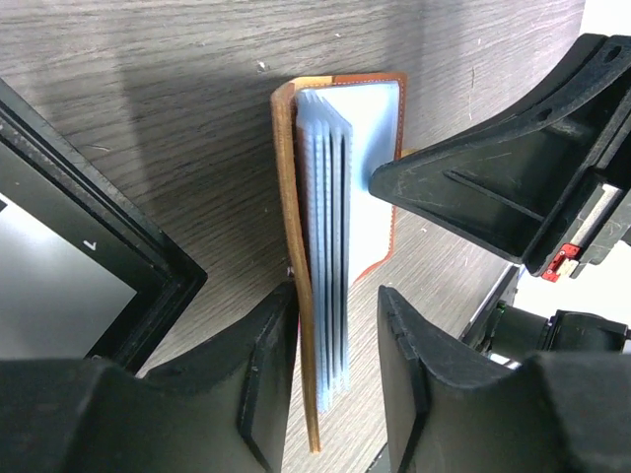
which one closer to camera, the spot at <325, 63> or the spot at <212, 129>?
The spot at <212, 129>

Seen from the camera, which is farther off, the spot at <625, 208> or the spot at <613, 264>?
The spot at <613, 264>

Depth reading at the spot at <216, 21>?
131 millimeters

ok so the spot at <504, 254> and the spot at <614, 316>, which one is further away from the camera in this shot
The spot at <614, 316>

